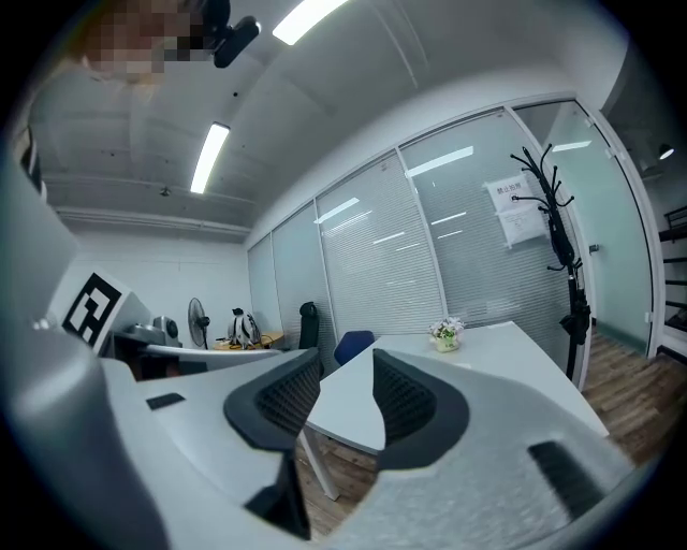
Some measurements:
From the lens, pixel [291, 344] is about 2.1 m away.
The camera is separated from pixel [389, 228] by 1.3 m.
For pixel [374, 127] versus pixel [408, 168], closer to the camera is pixel [408, 168].
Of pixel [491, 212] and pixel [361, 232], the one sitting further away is pixel [361, 232].
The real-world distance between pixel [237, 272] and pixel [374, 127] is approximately 3.3 m.
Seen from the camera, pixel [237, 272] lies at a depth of 2.9 m.
